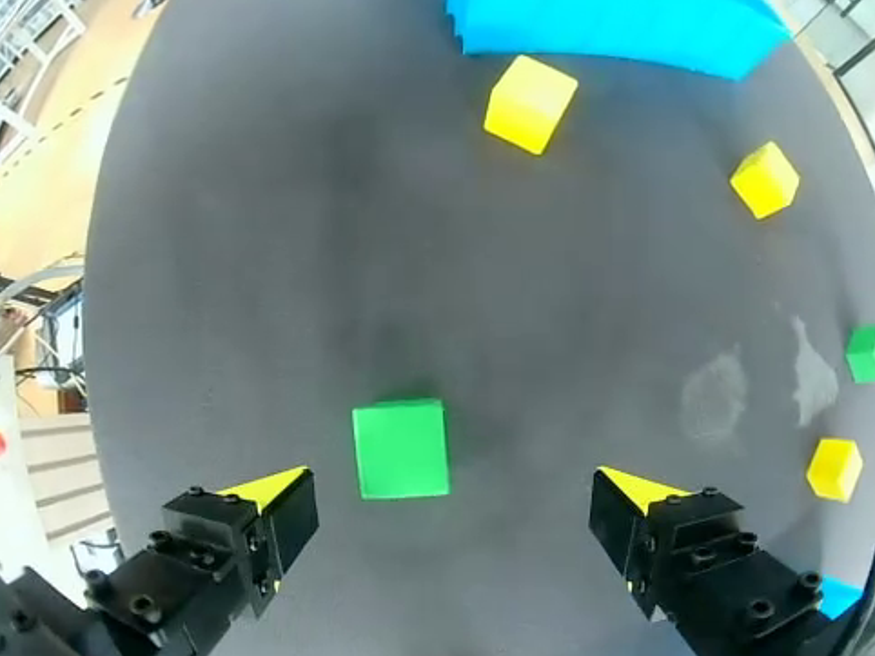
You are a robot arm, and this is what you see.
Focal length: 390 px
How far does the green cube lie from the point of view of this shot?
~115 mm
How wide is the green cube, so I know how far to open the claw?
~29 mm
